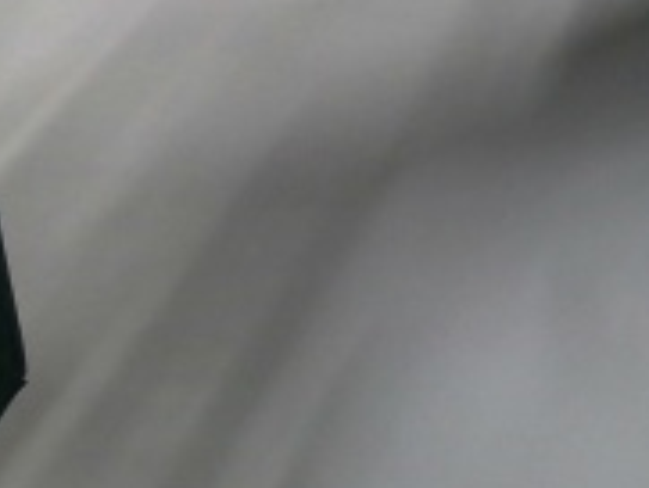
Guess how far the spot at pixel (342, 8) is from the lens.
22.7 centimetres
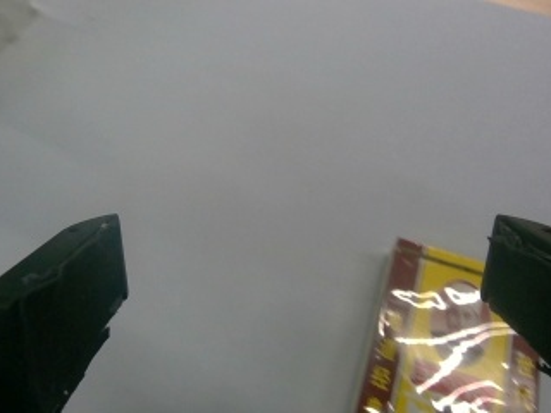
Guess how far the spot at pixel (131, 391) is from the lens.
16.3 centimetres
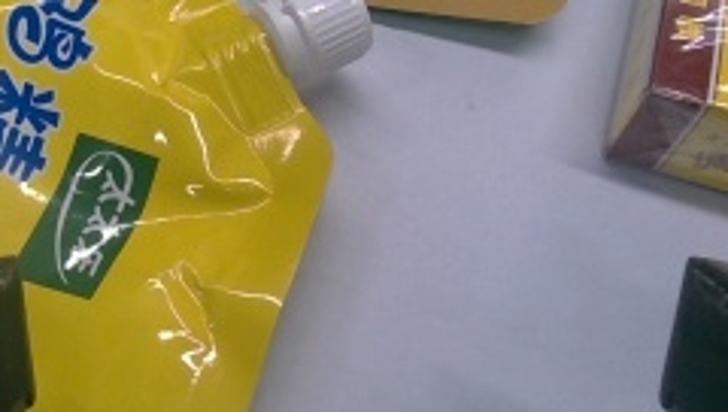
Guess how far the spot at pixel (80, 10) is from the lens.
14.3 centimetres
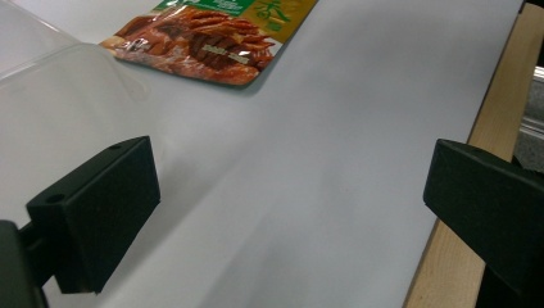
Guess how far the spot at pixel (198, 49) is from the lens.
24.6 centimetres
